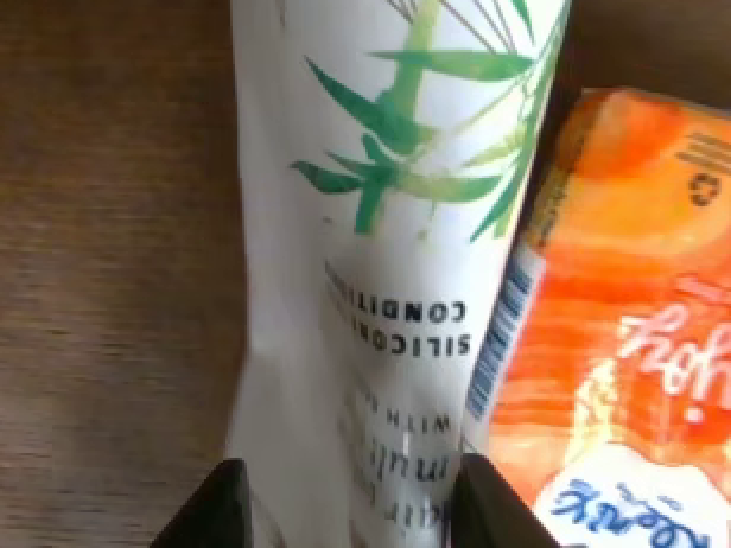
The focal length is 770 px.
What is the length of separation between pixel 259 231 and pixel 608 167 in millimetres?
62

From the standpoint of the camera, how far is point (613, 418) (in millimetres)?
113

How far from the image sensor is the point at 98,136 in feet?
0.444

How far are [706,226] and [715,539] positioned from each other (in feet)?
0.159

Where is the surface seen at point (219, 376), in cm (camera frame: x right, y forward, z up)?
(-2.8, 15.1, -2.0)

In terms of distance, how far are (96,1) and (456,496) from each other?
0.099m

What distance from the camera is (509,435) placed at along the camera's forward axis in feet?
0.381

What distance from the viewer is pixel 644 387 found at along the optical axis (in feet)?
0.364

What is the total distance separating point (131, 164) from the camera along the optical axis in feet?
0.449

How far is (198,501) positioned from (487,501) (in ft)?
0.101

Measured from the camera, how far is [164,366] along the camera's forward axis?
5.94 inches

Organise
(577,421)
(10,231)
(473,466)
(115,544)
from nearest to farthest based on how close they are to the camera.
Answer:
(473,466) < (577,421) < (10,231) < (115,544)

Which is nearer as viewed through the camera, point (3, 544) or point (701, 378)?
point (701, 378)

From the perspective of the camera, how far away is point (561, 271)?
0.359 ft

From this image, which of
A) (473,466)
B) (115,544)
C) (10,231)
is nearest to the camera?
(473,466)

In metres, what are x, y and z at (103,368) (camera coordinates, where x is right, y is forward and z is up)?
(-0.051, 0.152, -0.018)

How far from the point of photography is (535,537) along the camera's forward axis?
0.248 ft

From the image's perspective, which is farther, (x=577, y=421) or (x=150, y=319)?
(x=150, y=319)

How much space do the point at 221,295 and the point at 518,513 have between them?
0.263 ft

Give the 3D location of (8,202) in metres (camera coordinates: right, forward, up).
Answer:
(-0.066, 0.141, 0.013)

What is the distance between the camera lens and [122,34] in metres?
0.129

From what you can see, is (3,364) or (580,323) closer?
(580,323)

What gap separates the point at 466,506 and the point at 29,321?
102 mm
